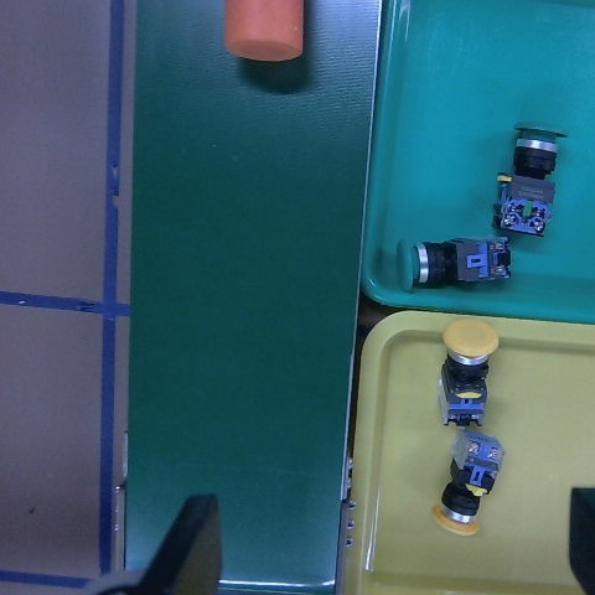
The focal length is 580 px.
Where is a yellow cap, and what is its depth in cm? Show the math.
Position in the image: (467, 337)
Endpoints: (446, 328), (496, 348)
Apparent size = sqrt((496 - 446)^2 + (348 - 328)^2) = 54 px
Real size ≈ 3.7 cm
Distance from the camera = focal length * real size / apparent size = 580 * 3.7 / 54 = 39.7 cm
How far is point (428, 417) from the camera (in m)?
0.463
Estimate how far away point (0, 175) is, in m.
0.436
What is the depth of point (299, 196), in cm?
36.9
